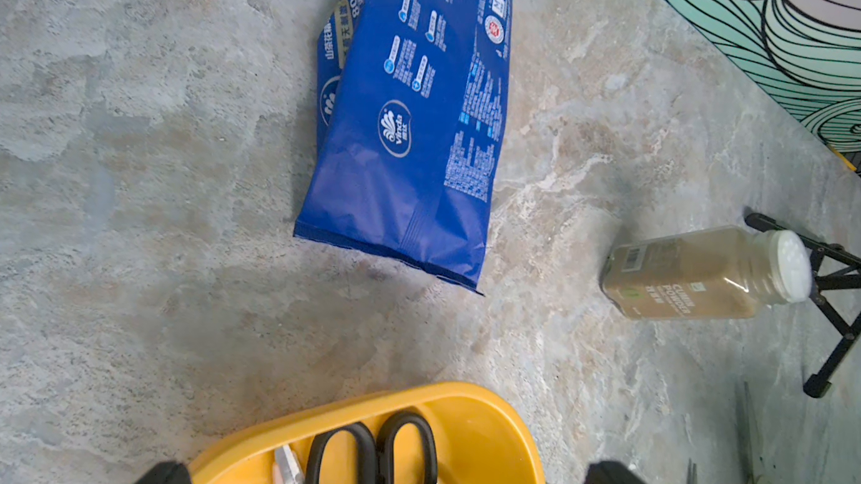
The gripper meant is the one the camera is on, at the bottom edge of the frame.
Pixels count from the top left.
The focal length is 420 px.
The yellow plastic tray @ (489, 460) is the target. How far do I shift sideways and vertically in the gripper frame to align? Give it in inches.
Right: 1.9 in / down: 3.5 in.
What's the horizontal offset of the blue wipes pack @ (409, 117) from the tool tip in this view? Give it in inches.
Right: 0.5 in.
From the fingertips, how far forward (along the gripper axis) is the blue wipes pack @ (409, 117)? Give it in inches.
6.5 in.
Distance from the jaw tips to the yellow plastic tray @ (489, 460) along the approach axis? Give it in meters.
0.074 m.
